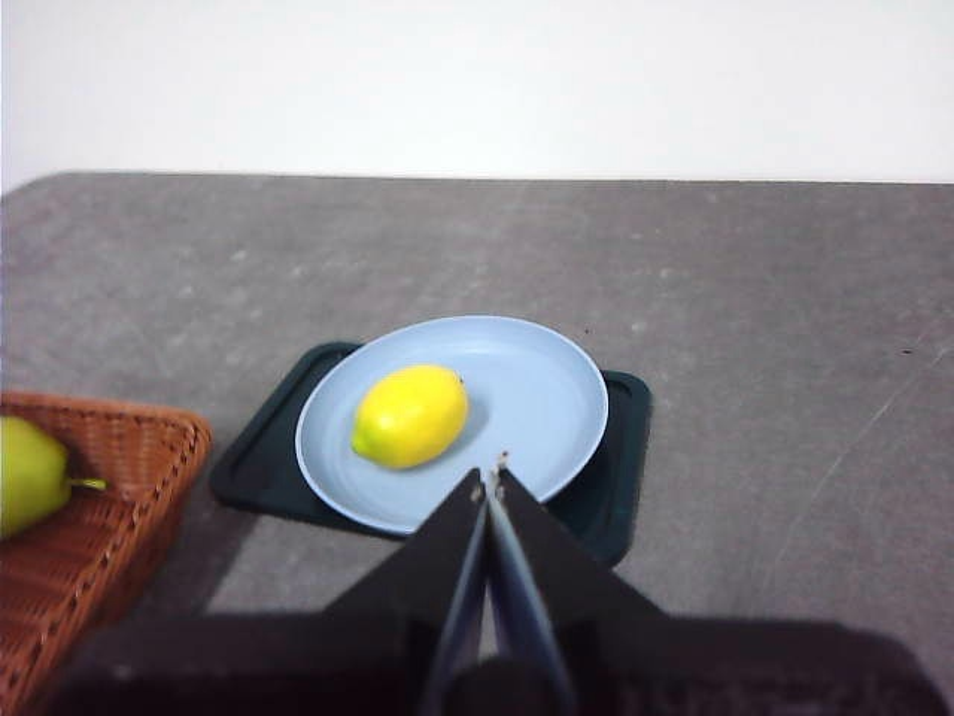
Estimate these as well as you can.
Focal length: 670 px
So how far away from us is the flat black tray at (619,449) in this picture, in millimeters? 424
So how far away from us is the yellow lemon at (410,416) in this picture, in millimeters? 392
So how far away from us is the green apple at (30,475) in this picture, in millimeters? 386
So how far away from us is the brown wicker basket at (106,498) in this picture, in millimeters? 431
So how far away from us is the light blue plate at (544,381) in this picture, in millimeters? 464
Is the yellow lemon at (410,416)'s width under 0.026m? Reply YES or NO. NO.
